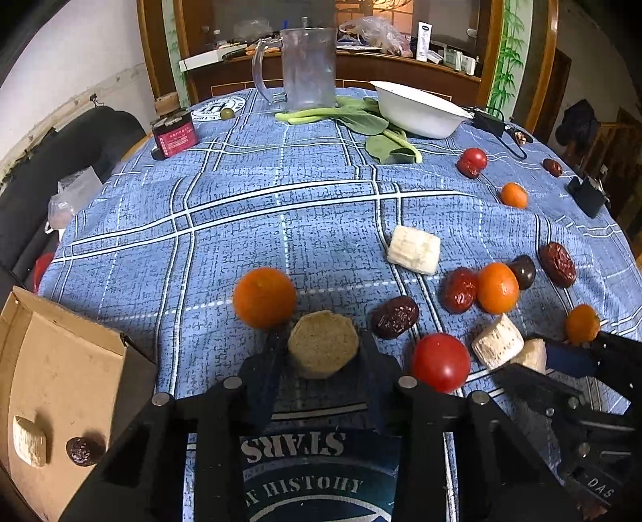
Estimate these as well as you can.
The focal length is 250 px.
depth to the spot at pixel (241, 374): 8.4 centimetres
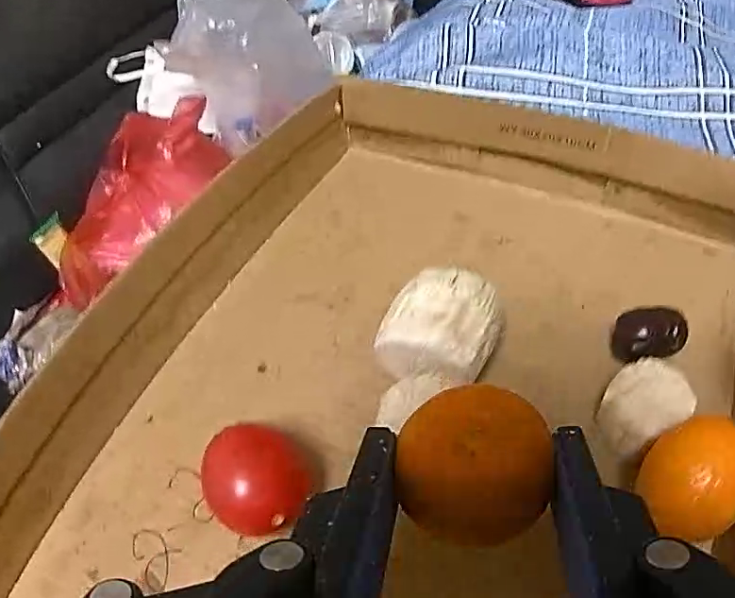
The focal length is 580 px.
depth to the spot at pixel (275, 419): 18.4 centimetres
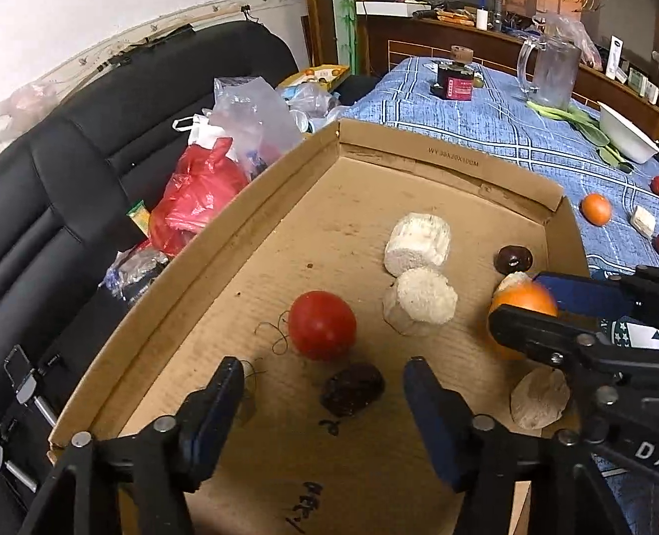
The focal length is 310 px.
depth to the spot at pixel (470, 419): 7.3 centimetres
